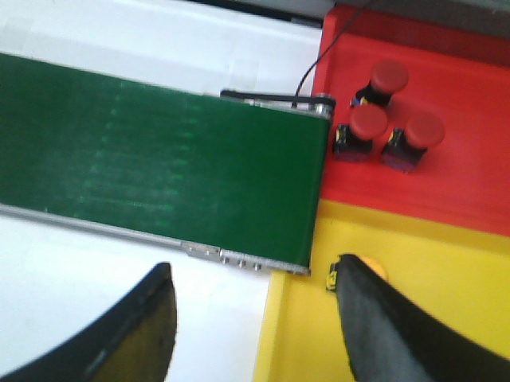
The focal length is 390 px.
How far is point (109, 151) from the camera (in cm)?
35.5
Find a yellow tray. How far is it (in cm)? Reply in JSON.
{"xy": [452, 270], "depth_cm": 40.7}
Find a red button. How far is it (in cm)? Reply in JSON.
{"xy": [369, 119], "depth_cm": 37.3}
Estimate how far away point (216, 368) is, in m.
0.366
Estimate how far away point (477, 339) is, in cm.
38.5
